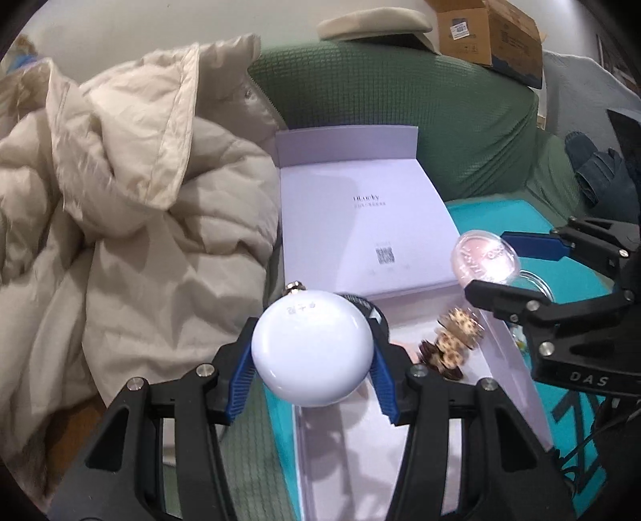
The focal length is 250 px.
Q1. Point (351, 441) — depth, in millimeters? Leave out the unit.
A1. 181

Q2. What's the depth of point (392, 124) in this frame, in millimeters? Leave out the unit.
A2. 360

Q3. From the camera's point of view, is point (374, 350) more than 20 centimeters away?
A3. Nope

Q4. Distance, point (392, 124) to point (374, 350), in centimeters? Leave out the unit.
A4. 39.1

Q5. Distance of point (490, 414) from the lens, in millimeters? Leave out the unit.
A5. 48

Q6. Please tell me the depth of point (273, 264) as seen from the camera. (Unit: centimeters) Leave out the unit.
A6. 29.0

